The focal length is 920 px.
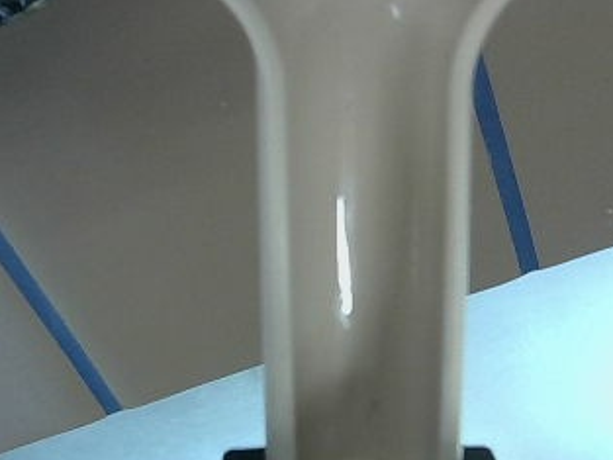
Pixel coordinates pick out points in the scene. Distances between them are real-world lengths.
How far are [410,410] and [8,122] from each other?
303 mm

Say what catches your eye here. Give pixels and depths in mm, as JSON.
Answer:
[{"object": "beige dustpan", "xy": [359, 300], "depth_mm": 142}]

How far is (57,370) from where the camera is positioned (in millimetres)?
474

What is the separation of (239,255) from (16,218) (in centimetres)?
10.6

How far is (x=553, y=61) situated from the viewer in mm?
408

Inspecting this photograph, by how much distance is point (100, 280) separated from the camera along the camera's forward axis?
447 millimetres

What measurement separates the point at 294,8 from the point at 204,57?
257 millimetres

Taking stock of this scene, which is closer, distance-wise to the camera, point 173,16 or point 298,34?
point 298,34

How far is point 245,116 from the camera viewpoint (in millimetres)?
407

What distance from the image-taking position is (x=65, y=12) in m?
0.376

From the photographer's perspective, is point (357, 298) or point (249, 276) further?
point (249, 276)

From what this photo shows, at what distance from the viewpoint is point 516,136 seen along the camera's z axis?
1.399 feet

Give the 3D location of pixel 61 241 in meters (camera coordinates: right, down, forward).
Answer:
(-0.116, 0.006, 0.433)

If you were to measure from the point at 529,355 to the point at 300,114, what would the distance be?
145.6 centimetres

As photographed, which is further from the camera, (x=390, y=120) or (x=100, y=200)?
(x=100, y=200)

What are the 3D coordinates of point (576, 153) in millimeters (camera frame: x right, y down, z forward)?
(127, -36, 434)

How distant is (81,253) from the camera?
43.7 cm

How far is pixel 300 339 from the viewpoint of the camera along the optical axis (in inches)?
5.63
